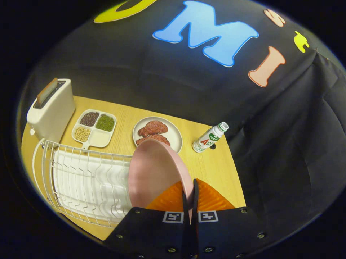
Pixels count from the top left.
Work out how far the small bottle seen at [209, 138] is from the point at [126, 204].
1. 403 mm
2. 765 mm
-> 1. 403 mm
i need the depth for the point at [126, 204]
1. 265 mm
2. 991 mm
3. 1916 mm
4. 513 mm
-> 1. 265 mm
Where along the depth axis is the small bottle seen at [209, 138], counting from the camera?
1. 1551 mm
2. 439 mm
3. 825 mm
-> 2. 439 mm
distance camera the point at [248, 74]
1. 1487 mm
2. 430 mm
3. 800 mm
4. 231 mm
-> 2. 430 mm
